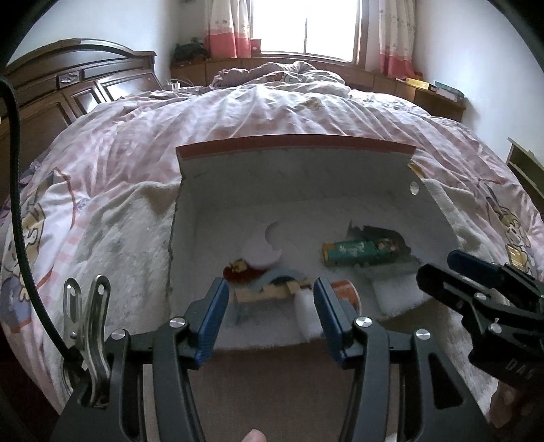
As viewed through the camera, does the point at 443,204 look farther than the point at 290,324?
Yes

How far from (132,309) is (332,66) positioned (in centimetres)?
270.0

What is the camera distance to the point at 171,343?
6.2 centimetres

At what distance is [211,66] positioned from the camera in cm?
164.6

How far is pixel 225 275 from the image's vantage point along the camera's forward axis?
0.178m

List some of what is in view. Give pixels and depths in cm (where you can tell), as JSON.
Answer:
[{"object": "red toy", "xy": [238, 270], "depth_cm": 17.8}, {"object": "white foam block", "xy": [398, 292], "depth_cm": 16.1}, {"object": "open white cardboard box", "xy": [296, 143], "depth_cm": 19.2}, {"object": "orange label", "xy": [343, 292], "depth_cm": 14.2}, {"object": "green tube", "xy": [354, 253], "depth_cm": 18.9}, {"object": "metal clip", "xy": [88, 313]}]

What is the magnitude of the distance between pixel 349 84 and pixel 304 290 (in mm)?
2632

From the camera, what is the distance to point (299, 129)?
376 mm

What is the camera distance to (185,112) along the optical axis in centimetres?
40.6

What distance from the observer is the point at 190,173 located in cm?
19.3

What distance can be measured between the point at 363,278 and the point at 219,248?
0.484 ft

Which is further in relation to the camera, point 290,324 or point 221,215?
point 221,215

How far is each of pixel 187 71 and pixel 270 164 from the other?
2302mm

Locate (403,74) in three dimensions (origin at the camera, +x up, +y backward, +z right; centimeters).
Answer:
(197.2, -174.3, 168.1)

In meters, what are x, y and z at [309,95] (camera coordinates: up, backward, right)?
(0.368, -0.491, 0.102)

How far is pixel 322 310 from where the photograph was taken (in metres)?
0.096

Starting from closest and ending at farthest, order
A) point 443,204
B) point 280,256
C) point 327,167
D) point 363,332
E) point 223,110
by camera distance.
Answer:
point 363,332, point 280,256, point 327,167, point 443,204, point 223,110

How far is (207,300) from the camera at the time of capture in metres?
0.093
